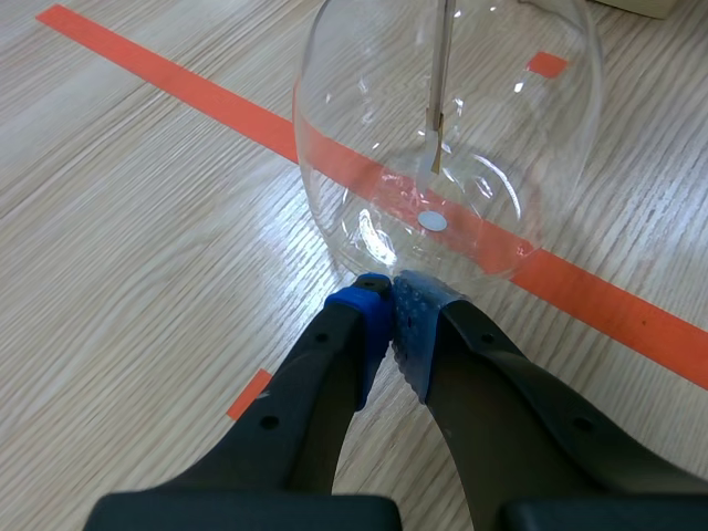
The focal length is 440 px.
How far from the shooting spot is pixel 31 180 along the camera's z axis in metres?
0.223

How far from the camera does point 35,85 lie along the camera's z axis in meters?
0.264

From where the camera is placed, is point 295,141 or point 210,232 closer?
point 210,232

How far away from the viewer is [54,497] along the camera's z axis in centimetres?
14.7

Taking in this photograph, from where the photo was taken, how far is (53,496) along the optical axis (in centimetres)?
14.7

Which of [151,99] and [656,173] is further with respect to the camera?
[151,99]

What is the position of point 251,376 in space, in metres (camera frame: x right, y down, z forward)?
(-0.039, 0.038, 0.160)

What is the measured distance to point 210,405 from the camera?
156 millimetres

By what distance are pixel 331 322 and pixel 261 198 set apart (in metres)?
0.101

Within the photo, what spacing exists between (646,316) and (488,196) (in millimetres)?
75

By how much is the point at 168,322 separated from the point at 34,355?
0.184 ft

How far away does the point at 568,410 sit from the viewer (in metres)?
0.084

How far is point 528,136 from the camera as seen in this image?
0.656 feet

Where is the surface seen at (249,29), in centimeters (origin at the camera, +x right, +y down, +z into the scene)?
(-6.7, -15.3, 26.9)

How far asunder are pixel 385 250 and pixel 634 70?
15.4 centimetres

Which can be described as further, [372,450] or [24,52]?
[24,52]

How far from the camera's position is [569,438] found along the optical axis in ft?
0.252
